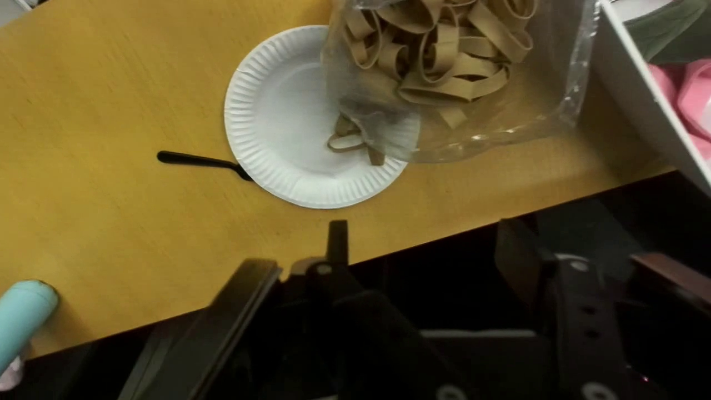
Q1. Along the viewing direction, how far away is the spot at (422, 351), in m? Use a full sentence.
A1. In camera coordinates, the spot at (422, 351) has a depth of 0.078 metres.

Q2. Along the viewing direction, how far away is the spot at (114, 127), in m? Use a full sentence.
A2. In camera coordinates, the spot at (114, 127) has a depth of 0.498 metres.

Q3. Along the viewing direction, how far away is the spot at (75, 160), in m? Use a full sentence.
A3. In camera coordinates, the spot at (75, 160) has a depth of 0.524 metres.

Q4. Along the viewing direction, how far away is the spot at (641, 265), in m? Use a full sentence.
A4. In camera coordinates, the spot at (641, 265) has a depth of 0.121 metres.

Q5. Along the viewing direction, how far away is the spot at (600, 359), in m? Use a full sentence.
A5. In camera coordinates, the spot at (600, 359) has a depth of 0.078 metres.

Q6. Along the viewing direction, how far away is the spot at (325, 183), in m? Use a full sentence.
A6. In camera coordinates, the spot at (325, 183) has a depth of 0.528 metres.

